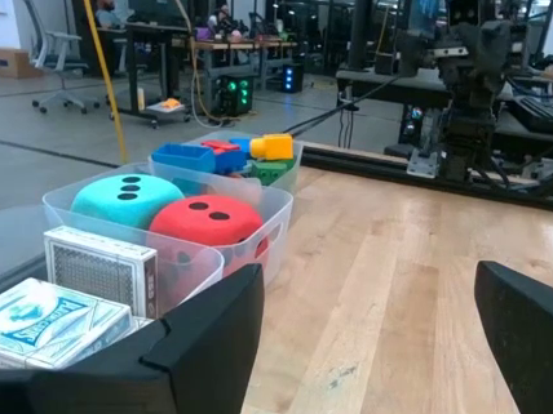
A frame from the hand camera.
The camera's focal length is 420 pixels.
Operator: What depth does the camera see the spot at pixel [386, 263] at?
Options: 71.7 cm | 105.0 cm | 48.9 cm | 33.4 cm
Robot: 48.9 cm
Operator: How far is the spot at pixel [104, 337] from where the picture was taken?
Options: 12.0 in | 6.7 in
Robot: 12.0 in
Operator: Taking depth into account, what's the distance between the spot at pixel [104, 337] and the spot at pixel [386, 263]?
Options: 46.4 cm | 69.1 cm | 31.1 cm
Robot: 31.1 cm
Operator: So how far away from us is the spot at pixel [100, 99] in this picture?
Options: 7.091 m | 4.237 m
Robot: 4.237 m
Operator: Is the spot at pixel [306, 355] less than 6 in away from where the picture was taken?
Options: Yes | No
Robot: No
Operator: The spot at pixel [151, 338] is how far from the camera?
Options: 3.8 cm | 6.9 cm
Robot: 6.9 cm
